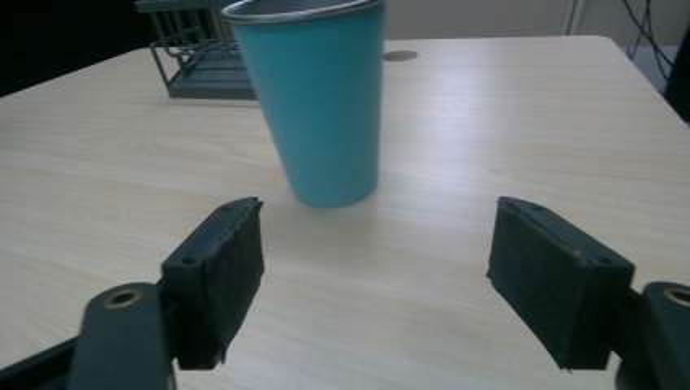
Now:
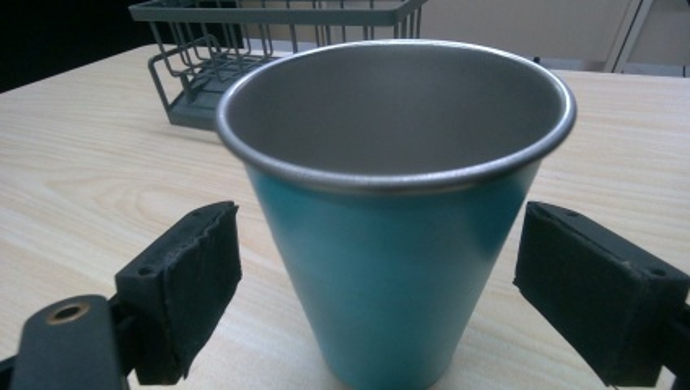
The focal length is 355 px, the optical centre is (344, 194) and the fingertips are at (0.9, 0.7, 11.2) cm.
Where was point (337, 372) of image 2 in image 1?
[302, 197]
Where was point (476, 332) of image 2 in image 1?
[392, 176]
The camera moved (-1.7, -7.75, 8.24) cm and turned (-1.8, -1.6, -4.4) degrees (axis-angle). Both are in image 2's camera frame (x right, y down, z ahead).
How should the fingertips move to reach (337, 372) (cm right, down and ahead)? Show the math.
In image 1: (302, 197)
Lens distortion: small
Without the rotation = (302, 197) rotated by (1.8, 1.6, 4.4) degrees = (312, 183)
Parallax in y = 183 - 372 = -189 px
Pixels from centre = 183 - 194 = -11 px
Depth = (focal length · move down - pixels from centre · move ahead) / parallax = (355 · (-7.75) - (-11) · 8.24) / (-189) = (-2751.25 - (-90.64)) / (-189) = -2660.61 / (-189) = 14.1 cm
Right of the camera = (x - centre x) · depth / focal length = (337 - 344) · 14.1 / 355 = -0.3 cm
Down from the camera = (y - centre y) · depth / focal length = (372 - 194) · 14.1 / 355 = 7.1 cm
From the fingertips = (right, down, depth) - fingertips = (-0.3, 7.1, 14.1) - (0.9, 0.7, 11.2) = (-1.2, 6.4, 2.9) cm
Between the fingers? no
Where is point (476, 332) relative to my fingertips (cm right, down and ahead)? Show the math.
In image 1: (392, 176)
Lens distortion: small
Without the rotation = (392, 176) rotated by (1.8, 1.6, 4.4) degrees = (404, 169)
Parallax in y = 169 - 332 = -163 px
Pixels from centre = 169 - 194 = -25 px
Depth = (focal length · move down - pixels from centre · move ahead) / parallax = (355 · (-7.75) - (-25) · 8.24) / (-163) = (-2751.25 - (-206)) / (-163) = -2545.25 / (-163) = 15.6 cm
Right of the camera = (x - centre x) · depth / focal length = (476 - 344) · 15.6 / 355 = 5.8 cm
Down from the camera = (y - centre y) · depth / focal length = (332 - 194) · 15.6 / 355 = 6.1 cm
From the fingertips = (right, down, depth) - fingertips = (5.8, 6.1, 15.6) - (0.9, 0.7, 11.2) = (4.9, 5.4, 4.4) cm
Between the fingers? no
